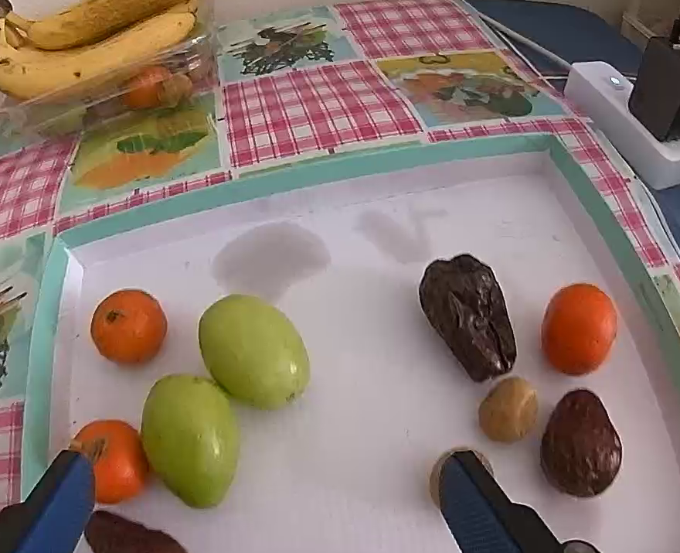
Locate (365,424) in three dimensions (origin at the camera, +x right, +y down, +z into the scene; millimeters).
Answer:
(12, 62, 193)

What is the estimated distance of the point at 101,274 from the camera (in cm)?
24.5

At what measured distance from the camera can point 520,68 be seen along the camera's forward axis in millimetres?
364

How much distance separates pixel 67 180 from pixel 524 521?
337 millimetres

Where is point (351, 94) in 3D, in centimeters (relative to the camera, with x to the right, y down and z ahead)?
(1.2, -13.2, 32.8)

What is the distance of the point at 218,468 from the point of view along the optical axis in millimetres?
159

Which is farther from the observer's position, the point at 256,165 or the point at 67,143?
the point at 67,143

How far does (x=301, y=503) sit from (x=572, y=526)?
117 millimetres

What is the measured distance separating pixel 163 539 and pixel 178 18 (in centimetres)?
34.8

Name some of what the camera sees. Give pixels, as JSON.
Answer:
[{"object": "black charger", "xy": [673, 90]}]

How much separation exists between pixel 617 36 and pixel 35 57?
1.917 feet

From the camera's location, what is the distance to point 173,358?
0.21 metres

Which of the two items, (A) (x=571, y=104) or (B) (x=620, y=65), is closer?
(A) (x=571, y=104)

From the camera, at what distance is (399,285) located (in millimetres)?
232

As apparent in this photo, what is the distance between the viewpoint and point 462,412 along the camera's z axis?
0.19 m

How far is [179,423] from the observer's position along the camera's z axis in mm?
160

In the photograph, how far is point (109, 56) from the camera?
0.29 m
